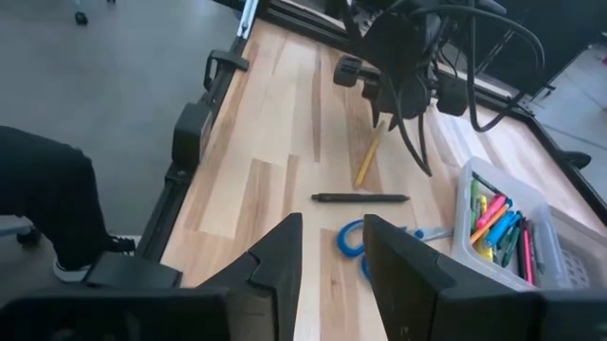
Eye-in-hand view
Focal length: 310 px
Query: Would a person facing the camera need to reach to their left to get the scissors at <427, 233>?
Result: yes
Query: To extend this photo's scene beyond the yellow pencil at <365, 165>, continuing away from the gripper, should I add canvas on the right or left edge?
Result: right
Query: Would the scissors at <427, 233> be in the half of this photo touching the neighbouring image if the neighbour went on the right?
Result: yes
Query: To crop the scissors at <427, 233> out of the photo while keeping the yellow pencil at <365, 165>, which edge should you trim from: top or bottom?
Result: bottom
